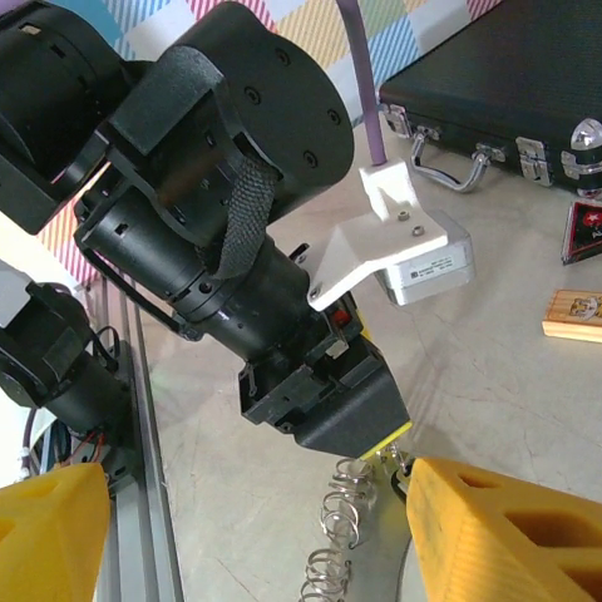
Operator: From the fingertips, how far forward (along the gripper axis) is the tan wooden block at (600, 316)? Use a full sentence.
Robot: The forward offset of the tan wooden block at (600, 316) from the gripper's fingertips along the tool axis is 18.8 centimeters.
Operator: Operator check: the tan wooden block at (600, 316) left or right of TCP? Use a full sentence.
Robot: With respect to the fingers, the tan wooden block at (600, 316) is located on the right.
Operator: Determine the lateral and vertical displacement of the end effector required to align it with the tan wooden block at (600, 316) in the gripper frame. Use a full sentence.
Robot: The alignment correction needed for the tan wooden block at (600, 316) in the gripper frame is 20.5 centimeters to the right and 6.2 centimeters down.
